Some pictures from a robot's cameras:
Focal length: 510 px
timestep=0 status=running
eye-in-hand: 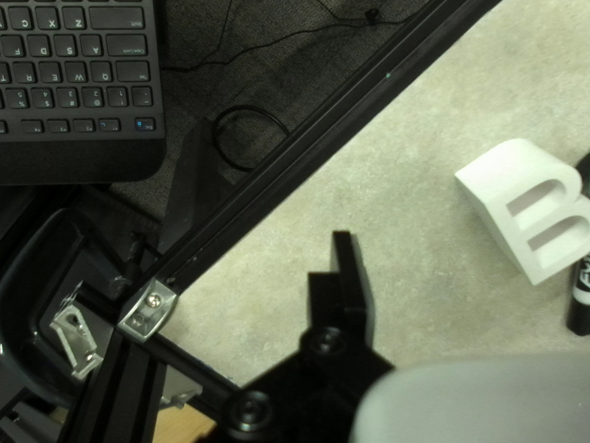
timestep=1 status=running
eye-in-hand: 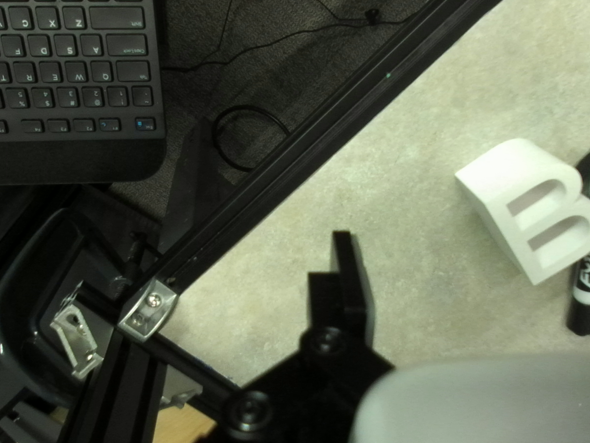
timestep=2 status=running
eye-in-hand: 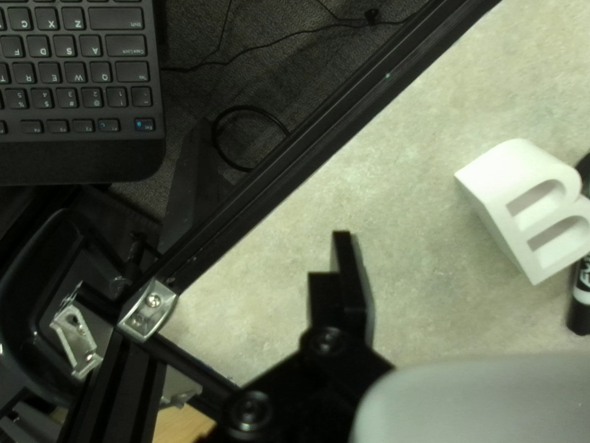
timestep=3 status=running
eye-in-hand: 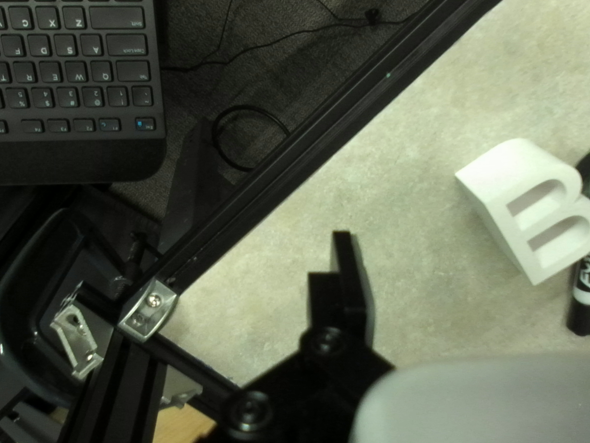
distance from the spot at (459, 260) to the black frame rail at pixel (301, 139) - 125 millimetres.
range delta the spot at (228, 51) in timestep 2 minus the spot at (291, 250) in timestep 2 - 876 millimetres.
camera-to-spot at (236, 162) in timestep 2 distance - 1288 millimetres.
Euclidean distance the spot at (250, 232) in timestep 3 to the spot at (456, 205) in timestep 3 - 119 millimetres.
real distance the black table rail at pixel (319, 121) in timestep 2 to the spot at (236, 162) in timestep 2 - 1030 millimetres.
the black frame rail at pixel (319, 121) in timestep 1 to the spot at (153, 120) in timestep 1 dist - 192 millimetres.
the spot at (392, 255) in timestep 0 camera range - 313 millimetres.
